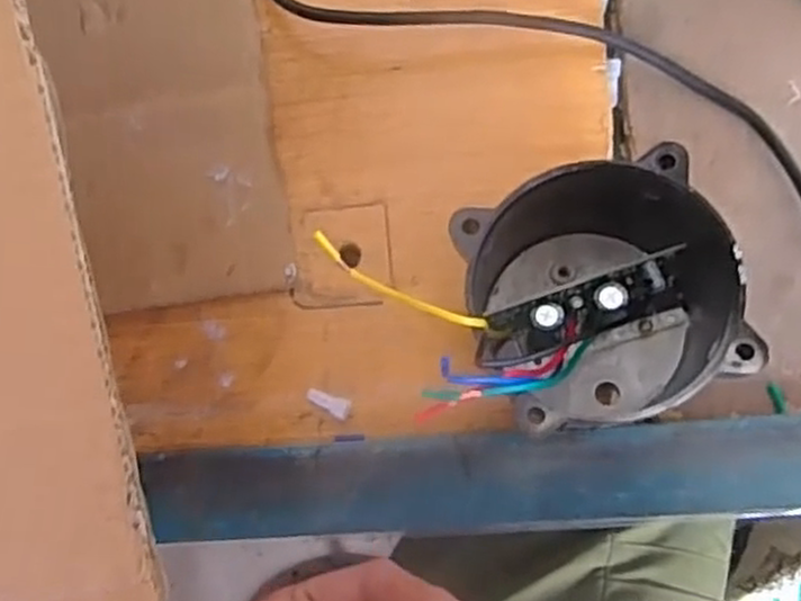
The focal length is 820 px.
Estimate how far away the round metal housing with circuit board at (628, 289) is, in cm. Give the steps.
Edges: (477, 341), (743, 266)
Real size ≈ 10.9 cm
Apparent size = √((743 - 477)² + (341 - 266)²) = 276 px
Depth = focal length · real size / apparent size = 820 · 10.9 / 276 = 32.4 cm
